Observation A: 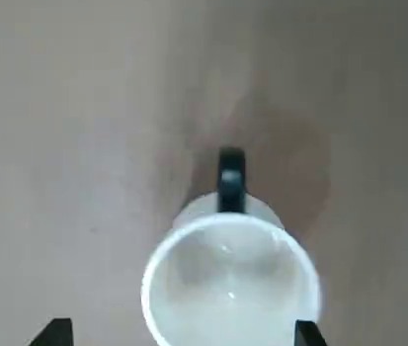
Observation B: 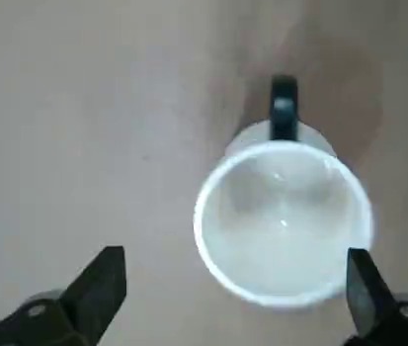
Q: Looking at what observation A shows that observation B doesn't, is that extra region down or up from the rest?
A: up
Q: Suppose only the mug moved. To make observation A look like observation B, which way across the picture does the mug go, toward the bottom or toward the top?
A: toward the top
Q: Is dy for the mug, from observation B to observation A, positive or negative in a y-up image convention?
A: negative
